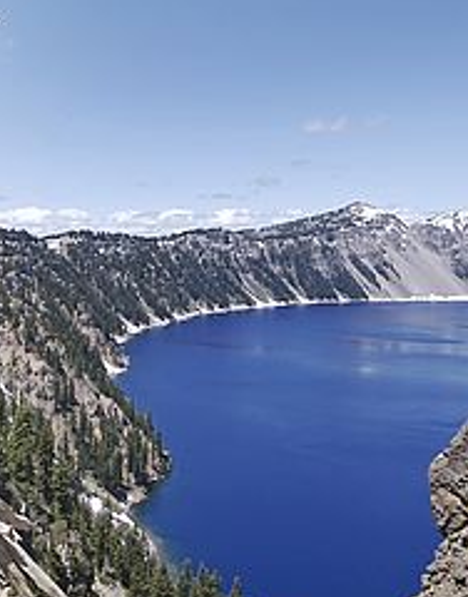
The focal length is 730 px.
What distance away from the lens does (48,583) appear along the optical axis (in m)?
6.02

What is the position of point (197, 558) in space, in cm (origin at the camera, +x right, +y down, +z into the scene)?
(-354, 2243, 6713)

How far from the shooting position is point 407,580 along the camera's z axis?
2454 inches

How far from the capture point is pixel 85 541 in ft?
175

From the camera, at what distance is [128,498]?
8205 cm

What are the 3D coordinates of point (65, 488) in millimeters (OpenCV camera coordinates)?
(-13698, 14882, 59455)

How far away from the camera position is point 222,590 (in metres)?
59.5

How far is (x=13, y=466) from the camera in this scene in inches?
1966

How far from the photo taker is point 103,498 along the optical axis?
75609mm

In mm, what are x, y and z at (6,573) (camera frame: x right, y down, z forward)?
(-1687, 1973, 5462)

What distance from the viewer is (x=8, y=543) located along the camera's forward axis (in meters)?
5.63

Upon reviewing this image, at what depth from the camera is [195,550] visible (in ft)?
225

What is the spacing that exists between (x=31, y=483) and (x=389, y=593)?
2900 centimetres
